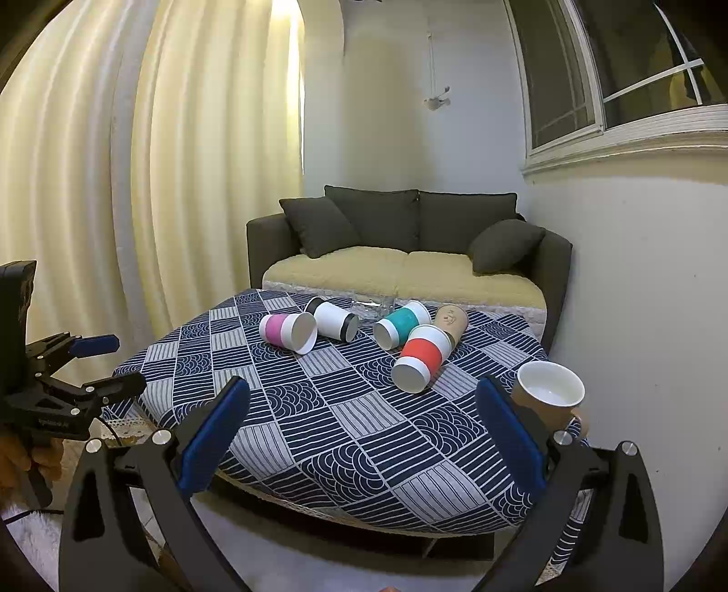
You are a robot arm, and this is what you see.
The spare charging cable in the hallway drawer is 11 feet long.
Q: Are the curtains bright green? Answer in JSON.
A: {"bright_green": false, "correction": "The curtains are cream or pale yellow."}
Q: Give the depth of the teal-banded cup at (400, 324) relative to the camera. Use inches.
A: 18.9 in
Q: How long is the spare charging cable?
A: The spare charging cable is 11 feet long.
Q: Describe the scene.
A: Several paper cups with different coloured bands lie on a table covered with a dark blue and white patterned cloth, and a mug stands at the right. Behind the table is a dark sofa with pale seat covers, with cream curtains on the left and a window on the right. Gripper jaws with blue pads show in the foreground.
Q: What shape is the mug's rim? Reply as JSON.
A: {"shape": "round"}
